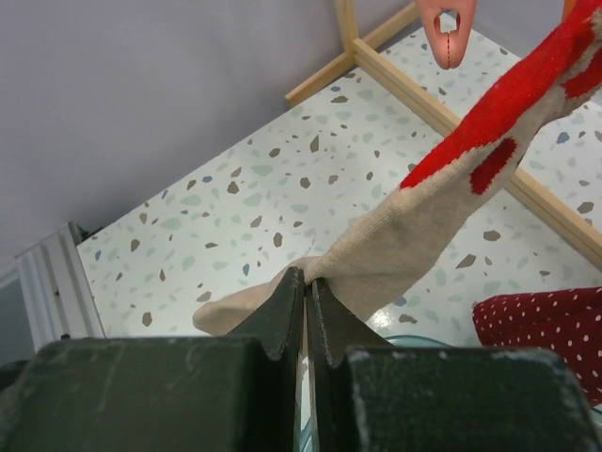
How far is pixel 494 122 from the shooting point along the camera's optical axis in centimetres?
9.8

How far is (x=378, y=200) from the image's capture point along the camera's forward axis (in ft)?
1.59

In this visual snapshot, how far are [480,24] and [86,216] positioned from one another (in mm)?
700

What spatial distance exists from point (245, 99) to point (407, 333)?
416mm

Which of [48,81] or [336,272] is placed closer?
[336,272]

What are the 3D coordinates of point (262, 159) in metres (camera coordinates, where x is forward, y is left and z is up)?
(0.554, 0.068, 0.108)

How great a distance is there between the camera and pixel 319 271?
126 millimetres

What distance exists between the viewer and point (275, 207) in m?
0.51

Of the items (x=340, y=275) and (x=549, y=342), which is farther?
(x=549, y=342)

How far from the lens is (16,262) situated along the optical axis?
0.55 meters

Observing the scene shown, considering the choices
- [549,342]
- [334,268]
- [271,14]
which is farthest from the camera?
[271,14]

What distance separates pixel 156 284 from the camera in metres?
0.49

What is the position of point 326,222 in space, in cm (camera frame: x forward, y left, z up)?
(48.6, -2.4, 1.2)

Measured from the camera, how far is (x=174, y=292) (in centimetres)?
48.4

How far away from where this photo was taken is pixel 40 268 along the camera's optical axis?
1.774 ft

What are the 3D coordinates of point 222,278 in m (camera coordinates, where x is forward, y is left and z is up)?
(0.479, 0.111, -0.060)

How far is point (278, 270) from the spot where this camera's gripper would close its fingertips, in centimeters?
32.3

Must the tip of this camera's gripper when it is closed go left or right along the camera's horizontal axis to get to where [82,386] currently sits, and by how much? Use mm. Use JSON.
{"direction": "left", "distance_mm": 18}

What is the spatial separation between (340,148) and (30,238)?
0.48 m

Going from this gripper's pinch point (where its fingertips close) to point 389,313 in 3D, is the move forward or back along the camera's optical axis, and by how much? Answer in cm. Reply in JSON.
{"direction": "forward", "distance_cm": 26.9}

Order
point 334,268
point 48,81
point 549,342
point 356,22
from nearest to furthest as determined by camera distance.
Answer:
point 334,268, point 549,342, point 48,81, point 356,22

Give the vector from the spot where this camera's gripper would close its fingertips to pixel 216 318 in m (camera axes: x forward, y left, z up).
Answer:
(0.024, 0.042, -0.023)

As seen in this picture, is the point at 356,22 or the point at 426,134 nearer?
the point at 426,134

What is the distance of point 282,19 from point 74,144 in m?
0.33

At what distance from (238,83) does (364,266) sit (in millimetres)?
500

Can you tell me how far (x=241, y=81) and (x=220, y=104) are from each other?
46mm

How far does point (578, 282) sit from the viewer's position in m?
0.39
